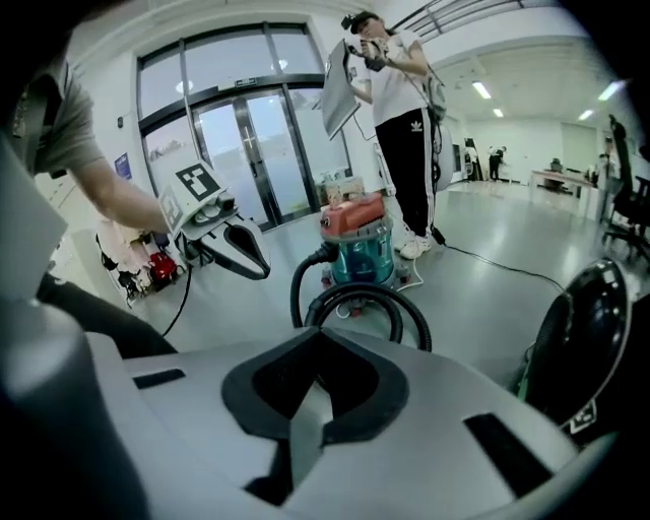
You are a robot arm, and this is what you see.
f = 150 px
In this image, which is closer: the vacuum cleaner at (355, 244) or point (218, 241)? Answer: point (218, 241)
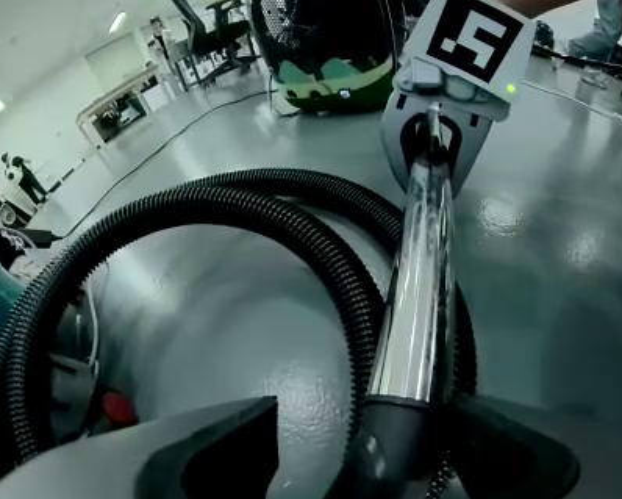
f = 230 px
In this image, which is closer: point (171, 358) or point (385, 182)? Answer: point (171, 358)
